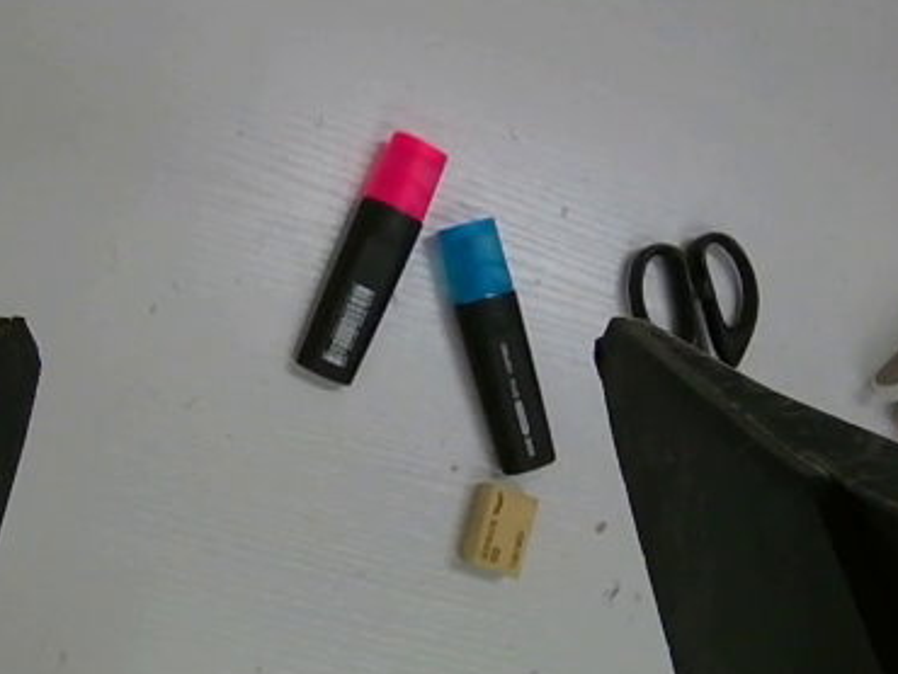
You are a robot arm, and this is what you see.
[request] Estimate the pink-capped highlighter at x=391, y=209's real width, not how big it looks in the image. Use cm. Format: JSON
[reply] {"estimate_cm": 2.6}
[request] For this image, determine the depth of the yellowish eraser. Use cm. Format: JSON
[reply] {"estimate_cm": 37.5}
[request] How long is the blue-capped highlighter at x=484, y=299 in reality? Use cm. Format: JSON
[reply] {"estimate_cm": 10.3}
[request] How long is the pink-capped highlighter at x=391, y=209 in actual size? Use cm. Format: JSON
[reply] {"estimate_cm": 10.4}
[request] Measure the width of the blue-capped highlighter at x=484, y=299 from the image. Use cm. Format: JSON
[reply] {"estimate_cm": 2.4}
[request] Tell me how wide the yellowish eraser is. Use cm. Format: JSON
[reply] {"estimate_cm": 2.6}
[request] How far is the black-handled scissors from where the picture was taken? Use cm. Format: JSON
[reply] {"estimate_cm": 42.3}
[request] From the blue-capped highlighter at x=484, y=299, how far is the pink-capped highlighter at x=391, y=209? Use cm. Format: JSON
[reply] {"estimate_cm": 5.2}
